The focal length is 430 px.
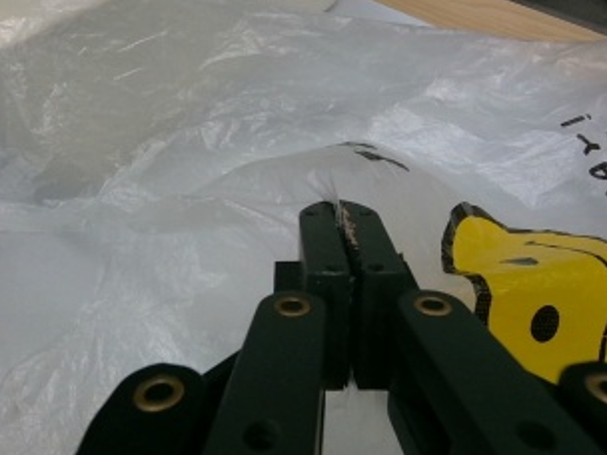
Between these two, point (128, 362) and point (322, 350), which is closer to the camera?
point (322, 350)

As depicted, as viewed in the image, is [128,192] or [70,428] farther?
[128,192]

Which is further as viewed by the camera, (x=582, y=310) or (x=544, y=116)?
(x=544, y=116)

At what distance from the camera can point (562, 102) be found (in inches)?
9.13

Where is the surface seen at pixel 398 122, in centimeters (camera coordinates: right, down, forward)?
(5.4, -6.0, 24.7)

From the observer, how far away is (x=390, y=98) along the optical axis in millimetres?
255

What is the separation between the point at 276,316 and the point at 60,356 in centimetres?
16.3

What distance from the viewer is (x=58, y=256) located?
0.219 metres

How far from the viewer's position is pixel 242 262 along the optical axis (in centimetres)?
20.3

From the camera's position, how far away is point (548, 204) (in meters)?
0.210

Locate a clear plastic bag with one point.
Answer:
(170, 144)

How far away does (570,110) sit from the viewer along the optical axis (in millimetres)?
229

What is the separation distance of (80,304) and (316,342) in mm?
177

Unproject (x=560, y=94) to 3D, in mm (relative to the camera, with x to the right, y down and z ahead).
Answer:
(137, -71, 234)

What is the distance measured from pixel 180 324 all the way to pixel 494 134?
0.608 ft

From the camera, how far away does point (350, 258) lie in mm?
91

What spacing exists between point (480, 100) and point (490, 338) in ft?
0.690

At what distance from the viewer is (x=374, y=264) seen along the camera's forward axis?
0.276 ft
